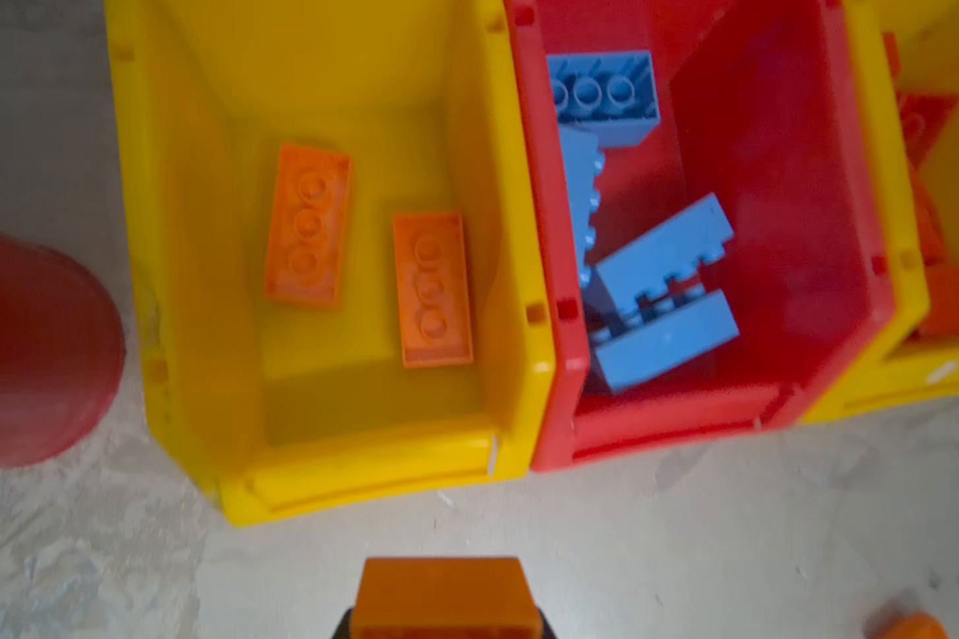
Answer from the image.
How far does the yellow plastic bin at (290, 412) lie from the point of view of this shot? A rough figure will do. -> Somewhere near 20 centimeters.
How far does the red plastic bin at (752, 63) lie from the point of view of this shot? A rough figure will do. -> Somewhere near 18 centimeters.
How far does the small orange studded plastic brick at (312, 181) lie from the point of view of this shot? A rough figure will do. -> Somewhere near 20 centimeters.
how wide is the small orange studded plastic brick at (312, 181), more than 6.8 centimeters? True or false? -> False
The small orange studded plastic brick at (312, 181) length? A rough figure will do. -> I make the small orange studded plastic brick at (312, 181) about 6 centimeters.
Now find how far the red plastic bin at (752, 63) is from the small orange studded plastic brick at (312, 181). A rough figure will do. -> That's roughly 19 centimeters.
